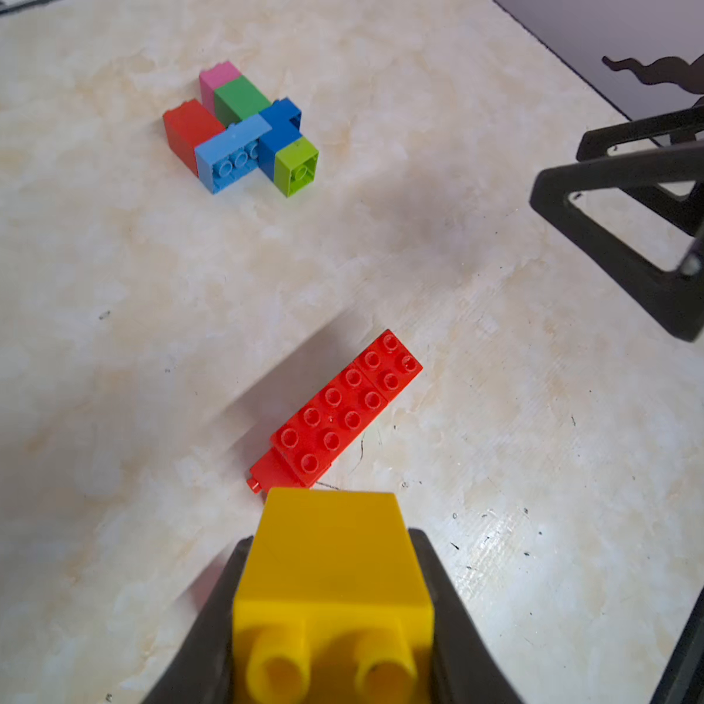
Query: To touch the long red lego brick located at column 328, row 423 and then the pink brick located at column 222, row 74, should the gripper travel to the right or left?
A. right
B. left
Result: B
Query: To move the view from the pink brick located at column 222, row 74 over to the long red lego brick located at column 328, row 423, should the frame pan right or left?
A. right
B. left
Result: A
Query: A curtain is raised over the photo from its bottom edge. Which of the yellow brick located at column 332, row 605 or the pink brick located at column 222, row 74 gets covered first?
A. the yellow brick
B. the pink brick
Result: A
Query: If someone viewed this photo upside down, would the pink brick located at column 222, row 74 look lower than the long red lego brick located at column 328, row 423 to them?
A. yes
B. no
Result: A
